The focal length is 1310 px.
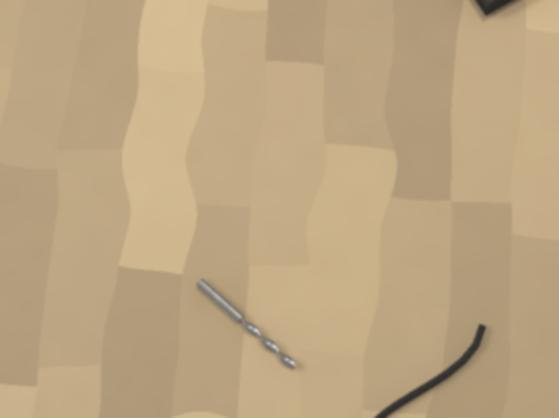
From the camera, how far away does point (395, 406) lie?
73.5cm

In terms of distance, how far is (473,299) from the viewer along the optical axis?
2.471 ft

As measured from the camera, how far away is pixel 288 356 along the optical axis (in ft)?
2.46

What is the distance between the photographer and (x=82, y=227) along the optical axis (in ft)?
2.56

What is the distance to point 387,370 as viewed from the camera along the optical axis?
0.75 metres

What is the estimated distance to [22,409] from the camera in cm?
75.4
